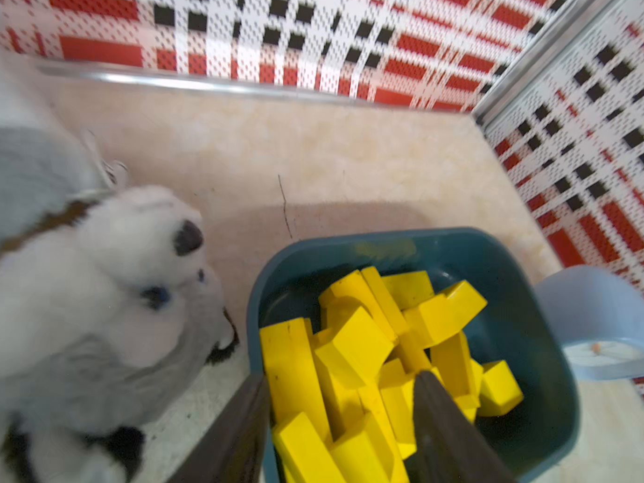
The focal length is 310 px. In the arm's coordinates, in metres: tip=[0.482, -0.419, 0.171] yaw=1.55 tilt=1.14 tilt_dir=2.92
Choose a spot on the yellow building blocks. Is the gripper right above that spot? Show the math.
Yellow building blocks: pixel (351, 346)
Where the gripper would land: (250, 424)
Error right in the picture: about 0.039 m
Error up in the picture: about 0.033 m
Picture right, in the arm's axes = (cos(yaw), sin(yaw)) = (cos(1.55), sin(1.55)) = (0.021, 1.000)
Picture up, in the arm's axes = (-sin(yaw), cos(yaw)) = (-1.000, 0.021)
Move = error right * picture right + error up * picture up = 0.039 * (0.021, 1.000) + 0.033 * (-1.000, 0.021) = (-0.032, 0.040) m
New position = tip + move = (0.482, -0.419) + (-0.032, 0.040) = (0.450, -0.379) m
Distance to move = sqrt((-0.032)^2 + 0.040^2) = 0.051 m
Lined up (within 0.02 m)? 0.051 >= 0.02, so no
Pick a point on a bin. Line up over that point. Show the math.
Bin: pixel (516, 303)
Where the gripper would land: (250, 424)
Error right in the picture: about 0.212 m
Error up in the picture: about 0.088 m
Picture right, in the arm's axes = (cos(yaw), sin(yaw)) = (cos(1.55), sin(1.55)) = (0.021, 1.000)
Picture up, in the arm's axes = (-sin(yaw), cos(yaw)) = (-1.000, 0.021)
Move = error right * picture right + error up * picture up = 0.212 * (0.021, 1.000) + 0.088 * (-1.000, 0.021) = (-0.084, 0.214) m
New position = tip + move = (0.482, -0.419) + (-0.084, 0.214) = (0.398, -0.205) m
Distance to move = sqrt((-0.084)^2 + 0.214^2) = 0.230 m
Lined up already (within 0.02 m)? 0.230 >= 0.02, so no
